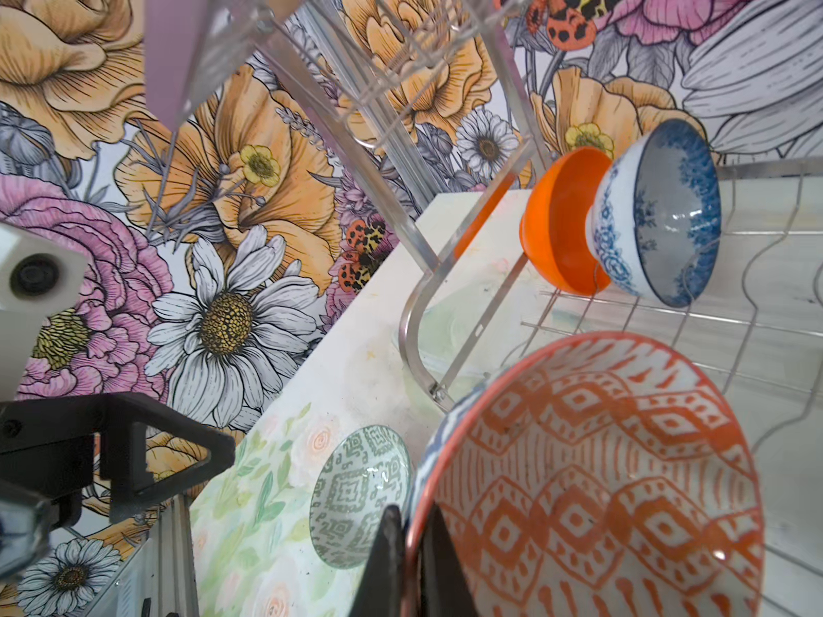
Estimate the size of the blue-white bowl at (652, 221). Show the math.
True size ≈ 12.0 cm
Opposite edges: (630, 292), (695, 130)
Size in the image = √((695 - 630)² + (292 - 130)²) = 175 px
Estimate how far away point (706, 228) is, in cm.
26.9
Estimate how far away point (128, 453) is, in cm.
19.4
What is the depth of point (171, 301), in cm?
54.6
